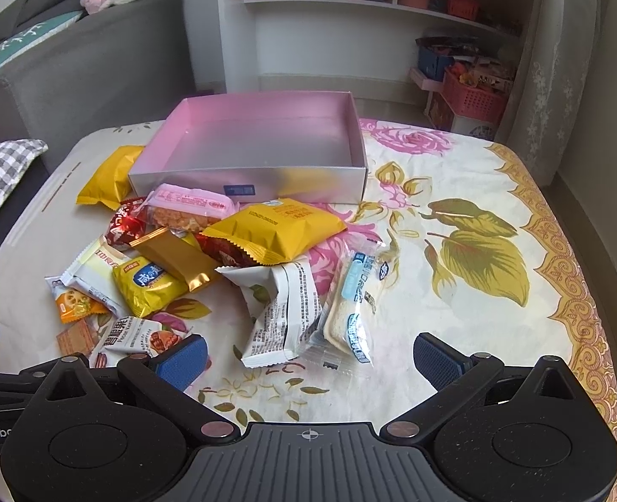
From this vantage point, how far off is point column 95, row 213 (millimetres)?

324 millimetres

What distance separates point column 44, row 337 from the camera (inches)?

8.7 inches

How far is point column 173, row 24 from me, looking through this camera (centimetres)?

80.0 centimetres

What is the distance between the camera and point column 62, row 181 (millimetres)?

370 millimetres

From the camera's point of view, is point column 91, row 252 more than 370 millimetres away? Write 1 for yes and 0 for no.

0

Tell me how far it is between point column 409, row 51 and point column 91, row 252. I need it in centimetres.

126.9 centimetres

